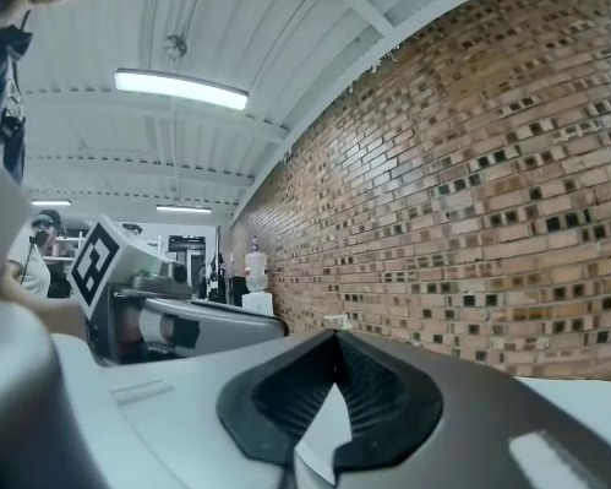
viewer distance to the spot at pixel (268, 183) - 2467 millimeters
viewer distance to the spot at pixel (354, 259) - 1096 millimeters
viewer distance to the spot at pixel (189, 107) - 1542 millimeters
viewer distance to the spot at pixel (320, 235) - 1412 millimeters
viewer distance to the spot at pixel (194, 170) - 2932 millimeters
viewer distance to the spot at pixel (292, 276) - 1831 millimeters
